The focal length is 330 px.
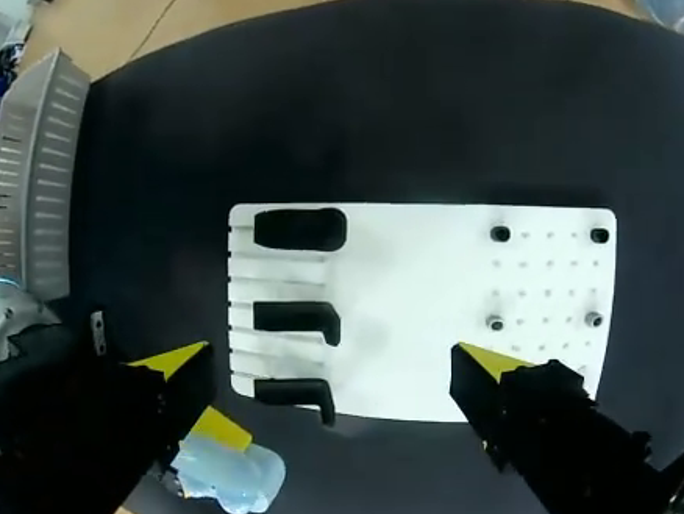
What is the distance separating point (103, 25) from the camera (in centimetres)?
131.9

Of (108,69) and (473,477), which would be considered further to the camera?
(108,69)

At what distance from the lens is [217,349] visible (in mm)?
263

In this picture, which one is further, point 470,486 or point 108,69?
point 108,69

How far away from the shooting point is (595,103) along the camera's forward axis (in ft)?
0.594

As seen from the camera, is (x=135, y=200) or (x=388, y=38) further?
(x=135, y=200)

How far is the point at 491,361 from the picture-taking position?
84 millimetres

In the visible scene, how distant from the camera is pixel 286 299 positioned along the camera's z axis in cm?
23.9

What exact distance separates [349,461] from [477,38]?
362 mm

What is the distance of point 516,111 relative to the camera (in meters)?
0.200

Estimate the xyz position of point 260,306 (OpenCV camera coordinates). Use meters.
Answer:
(-0.055, 0.034, 0.218)

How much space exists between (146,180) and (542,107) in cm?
35.5

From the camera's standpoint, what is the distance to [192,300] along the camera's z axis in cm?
26.7

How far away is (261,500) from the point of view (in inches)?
4.35

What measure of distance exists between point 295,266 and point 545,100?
0.226 meters

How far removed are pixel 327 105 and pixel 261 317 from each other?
6.43 inches

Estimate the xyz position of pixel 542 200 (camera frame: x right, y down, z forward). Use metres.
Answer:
(0.141, -0.037, 0.199)
